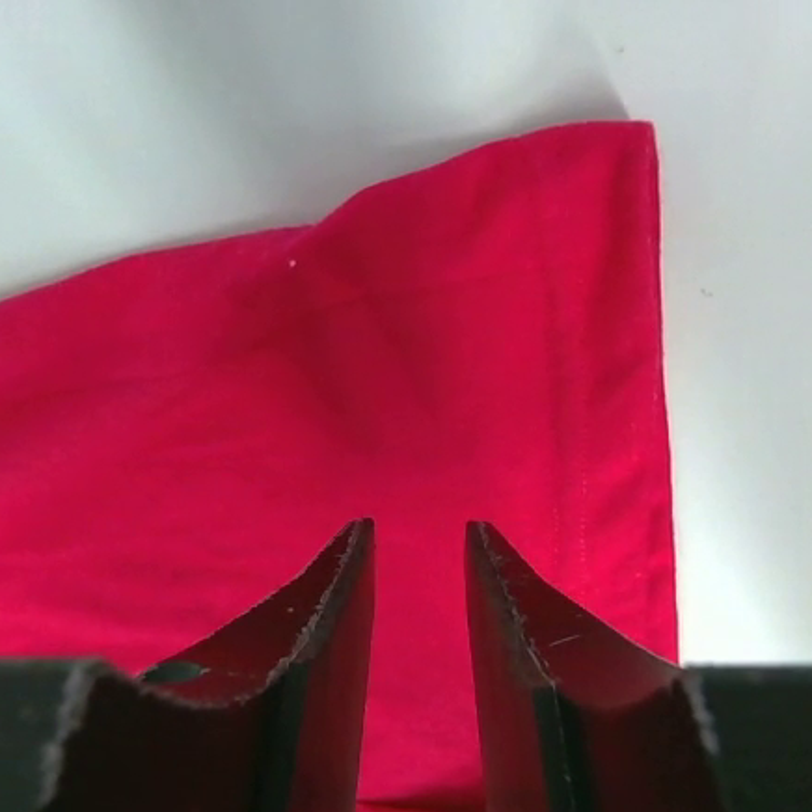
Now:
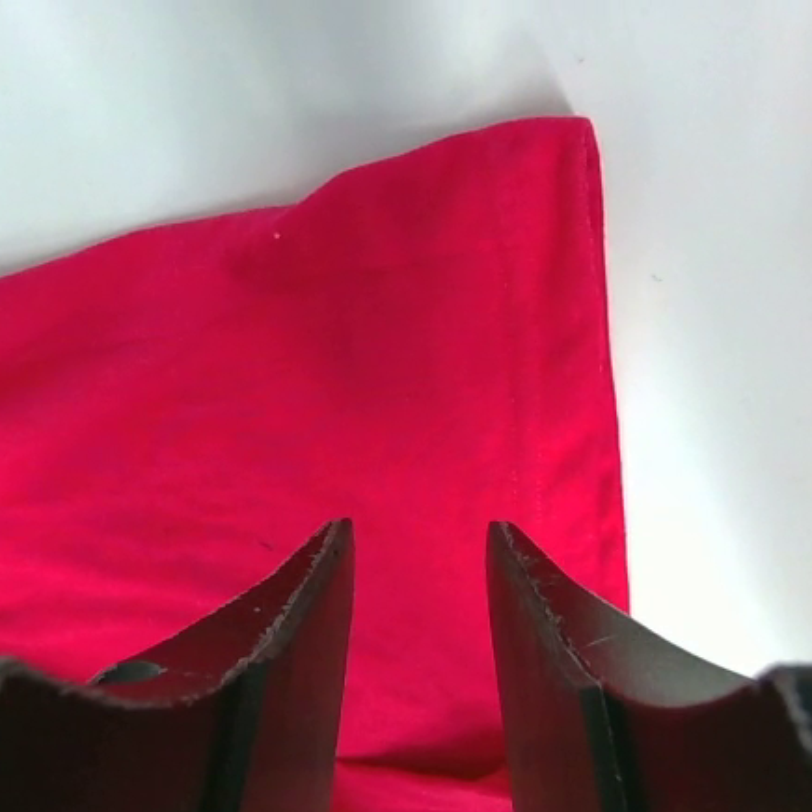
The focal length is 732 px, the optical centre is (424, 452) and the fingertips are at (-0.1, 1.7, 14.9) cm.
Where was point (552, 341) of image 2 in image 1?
[600, 370]
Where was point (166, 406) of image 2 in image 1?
[169, 446]
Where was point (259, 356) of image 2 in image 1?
[273, 391]
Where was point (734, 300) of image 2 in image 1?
[804, 321]
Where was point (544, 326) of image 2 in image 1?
[592, 354]
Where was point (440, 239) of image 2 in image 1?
[475, 259]
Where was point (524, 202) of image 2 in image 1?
[572, 216]
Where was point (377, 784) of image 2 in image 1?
out of view
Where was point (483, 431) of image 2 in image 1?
[521, 467]
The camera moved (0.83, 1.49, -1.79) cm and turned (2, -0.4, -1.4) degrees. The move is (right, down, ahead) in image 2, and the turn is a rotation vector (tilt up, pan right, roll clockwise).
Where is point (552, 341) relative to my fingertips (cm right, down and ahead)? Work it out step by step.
Same point in image 1: (600, 370)
Lens distortion: small
Corrected for the turn = (600, 370) rotated by (-2, 0.4, 1.4) degrees = (606, 400)
Shift in y = 400 - 341 = 59 px
Pixels from centre = 400 - 452 = -52 px
Depth = (focal length * move down - pixels from centre * move ahead) / shift = (732 * 1.49 - (-52) * (-1.79)) / 59 = (1090.68 - 93.08) / 59 = 997.6 / 59 = 16.9 cm
Right of the camera = (x - centre x) * depth / focal length = (552 - 424) * 16.9 / 732 = 3.0 cm
Down from the camera = (y - centre y) * depth / focal length = (341 - 452) * 16.9 / 732 = -2.6 cm
Offset = (right, down, depth) - fingertips = (3.0, -2.6, 16.9) - (-0.1, 1.7, 14.9) = (3.1, -4.3, 2.0) cm
Between the fingers? no
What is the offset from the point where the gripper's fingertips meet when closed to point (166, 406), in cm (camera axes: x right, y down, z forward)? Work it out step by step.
Same point in image 1: (169, 446)
Lens distortion: small
Corrected for the turn = (169, 446) rotated by (-2, 0.4, 1.4) degrees = (175, 465)
Shift in y = 465 - 406 = 59 px
Pixels from centre = 465 - 452 = 13 px
Depth = (focal length * move down - pixels from centre * move ahead) / shift = (732 * 1.49 - 13 * (-1.79)) / 59 = (1090.68 - (-23.27)) / 59 = 1113.95 / 59 = 18.9 cm
Right of the camera = (x - centre x) * depth / focal length = (166 - 424) * 18.9 / 732 = -6.7 cm
Down from the camera = (y - centre y) * depth / focal length = (406 - 452) * 18.9 / 732 = -1.2 cm
Offset = (right, down, depth) - fingertips = (-6.7, -1.2, 18.9) - (-0.1, 1.7, 14.9) = (-6.6, -2.9, 4.0) cm
Between the fingers? no
